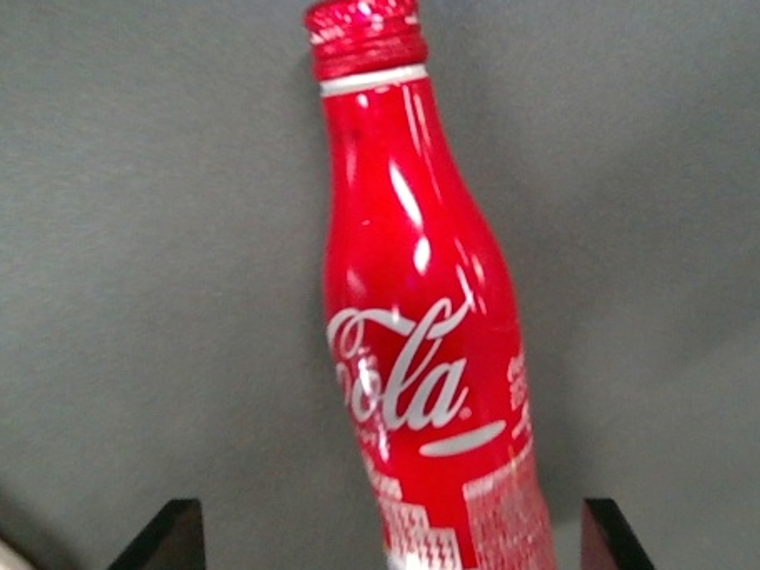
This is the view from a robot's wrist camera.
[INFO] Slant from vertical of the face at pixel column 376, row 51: 87°
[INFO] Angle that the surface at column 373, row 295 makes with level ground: 25°
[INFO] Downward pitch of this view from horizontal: 74°
